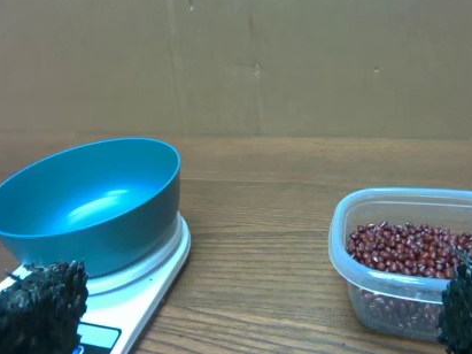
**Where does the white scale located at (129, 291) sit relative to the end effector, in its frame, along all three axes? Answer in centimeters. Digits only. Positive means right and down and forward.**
-12.1, +17.3, +16.3

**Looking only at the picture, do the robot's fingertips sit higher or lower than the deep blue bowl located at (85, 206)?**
lower

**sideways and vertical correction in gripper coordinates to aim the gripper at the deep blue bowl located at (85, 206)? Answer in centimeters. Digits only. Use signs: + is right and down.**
-20.2, +15.6

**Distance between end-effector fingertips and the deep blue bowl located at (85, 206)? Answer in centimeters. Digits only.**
36.8

